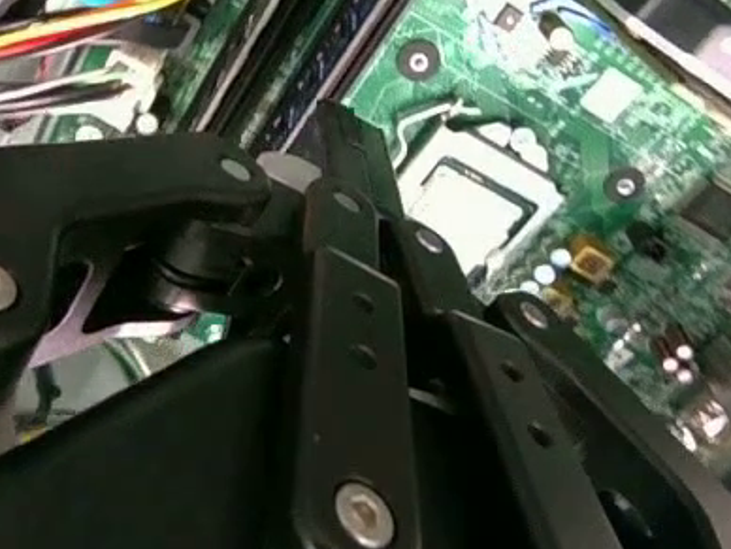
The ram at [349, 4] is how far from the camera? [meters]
About 0.187 metres.
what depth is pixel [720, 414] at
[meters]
About 0.283 metres.
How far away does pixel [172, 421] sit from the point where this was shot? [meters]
About 0.074 metres.
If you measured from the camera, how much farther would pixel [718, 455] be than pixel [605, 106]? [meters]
About 0.073 metres.
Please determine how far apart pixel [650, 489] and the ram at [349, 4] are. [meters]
About 0.133 metres.
